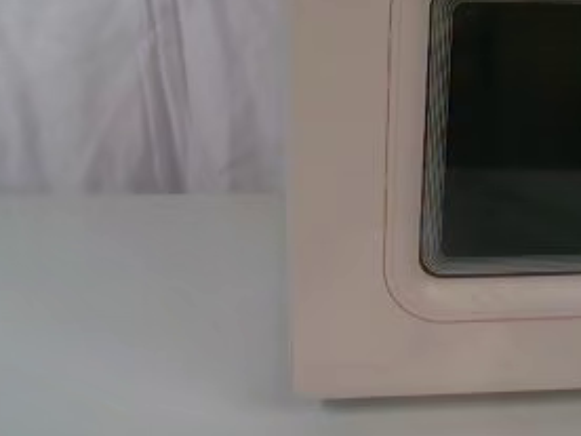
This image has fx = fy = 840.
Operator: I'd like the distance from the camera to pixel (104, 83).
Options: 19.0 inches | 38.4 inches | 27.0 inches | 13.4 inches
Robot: 27.0 inches
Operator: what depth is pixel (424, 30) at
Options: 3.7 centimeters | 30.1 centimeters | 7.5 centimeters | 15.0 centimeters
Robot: 30.1 centimeters
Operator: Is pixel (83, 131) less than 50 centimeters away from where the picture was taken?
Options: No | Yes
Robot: No
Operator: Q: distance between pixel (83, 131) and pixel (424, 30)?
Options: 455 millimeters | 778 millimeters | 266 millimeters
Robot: 455 millimeters
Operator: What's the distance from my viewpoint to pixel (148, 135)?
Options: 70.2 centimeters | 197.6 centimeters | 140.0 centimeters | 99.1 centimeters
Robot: 70.2 centimeters
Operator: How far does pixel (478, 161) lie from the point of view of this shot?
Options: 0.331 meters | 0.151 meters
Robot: 0.331 meters
